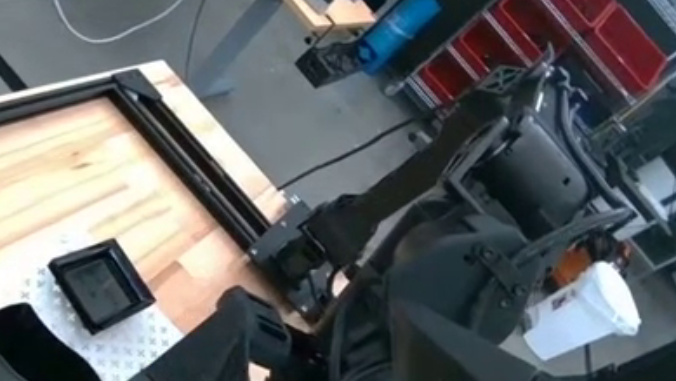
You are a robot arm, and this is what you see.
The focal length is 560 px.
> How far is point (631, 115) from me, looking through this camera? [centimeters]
412 cm.
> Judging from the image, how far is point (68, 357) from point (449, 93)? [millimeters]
4302 mm.
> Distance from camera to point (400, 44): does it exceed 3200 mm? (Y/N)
Y.
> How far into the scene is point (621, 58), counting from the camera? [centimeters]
413 cm.
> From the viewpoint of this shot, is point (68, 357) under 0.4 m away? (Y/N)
Y.
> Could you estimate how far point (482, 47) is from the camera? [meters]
4.29 m.
